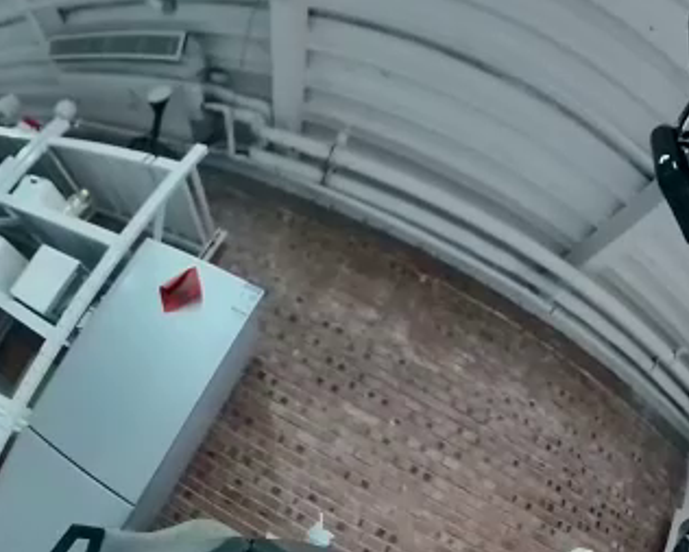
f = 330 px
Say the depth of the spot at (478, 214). 181.5 centimetres
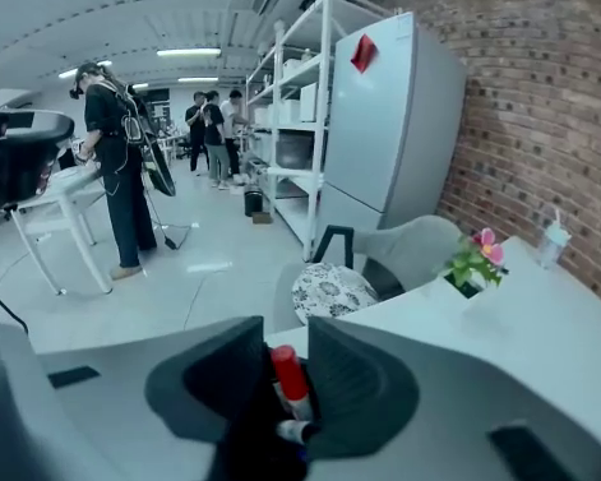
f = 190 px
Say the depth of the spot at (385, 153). 73.1 centimetres
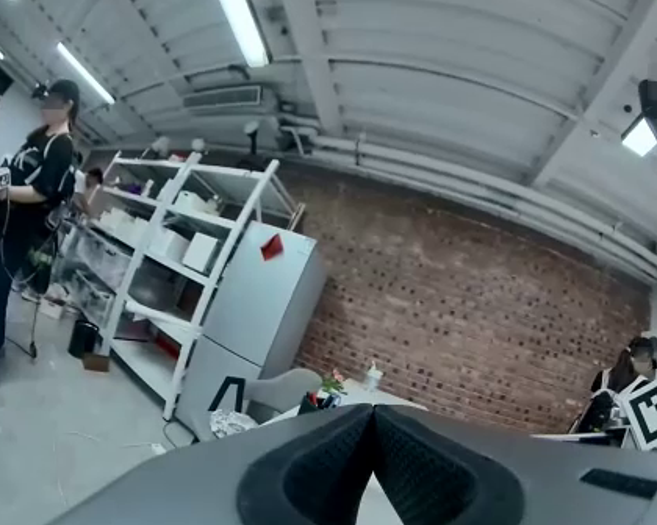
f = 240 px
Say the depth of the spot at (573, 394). 118.3 centimetres
